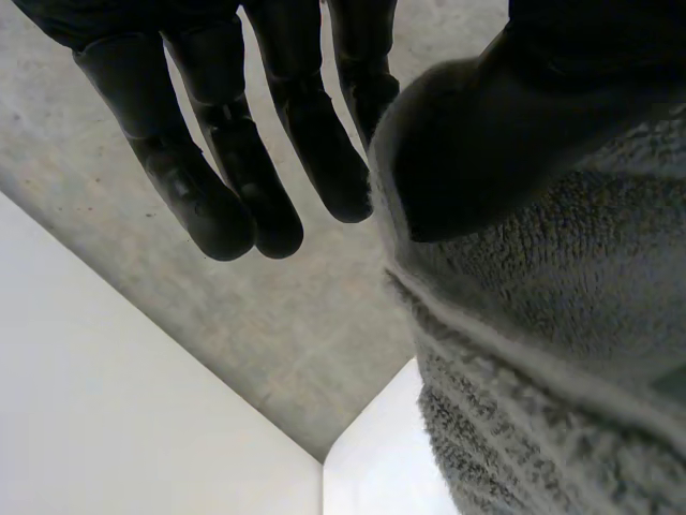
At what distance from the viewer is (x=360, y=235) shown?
0.68 metres

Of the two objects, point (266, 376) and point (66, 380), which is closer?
point (66, 380)

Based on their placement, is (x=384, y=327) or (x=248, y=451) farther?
(x=384, y=327)

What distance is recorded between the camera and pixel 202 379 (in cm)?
63.3

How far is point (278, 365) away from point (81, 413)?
1.027ft

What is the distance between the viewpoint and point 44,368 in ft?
1.41

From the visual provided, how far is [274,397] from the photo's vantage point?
2.281ft

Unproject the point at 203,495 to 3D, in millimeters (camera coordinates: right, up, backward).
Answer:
(-152, -253, -452)

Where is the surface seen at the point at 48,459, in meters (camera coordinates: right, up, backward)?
(-0.254, -0.171, -0.358)

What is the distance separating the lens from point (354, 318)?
69.0 cm

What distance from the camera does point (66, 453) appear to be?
1.231 ft

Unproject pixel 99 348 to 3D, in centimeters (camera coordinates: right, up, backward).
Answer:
(-30.3, -10.8, -51.6)

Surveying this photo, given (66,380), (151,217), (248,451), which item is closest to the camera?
(66,380)

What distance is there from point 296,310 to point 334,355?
0.10m

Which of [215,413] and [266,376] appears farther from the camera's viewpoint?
[266,376]

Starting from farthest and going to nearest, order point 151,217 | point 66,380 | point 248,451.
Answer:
1. point 151,217
2. point 248,451
3. point 66,380

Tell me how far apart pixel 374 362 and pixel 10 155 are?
25.73 inches

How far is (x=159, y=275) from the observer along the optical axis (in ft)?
2.19

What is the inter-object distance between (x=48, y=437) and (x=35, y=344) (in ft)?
0.39

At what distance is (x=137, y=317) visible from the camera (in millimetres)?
638

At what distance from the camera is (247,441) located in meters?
0.59

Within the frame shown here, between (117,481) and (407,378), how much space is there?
1.329ft

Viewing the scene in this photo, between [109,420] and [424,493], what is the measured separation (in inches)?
13.20
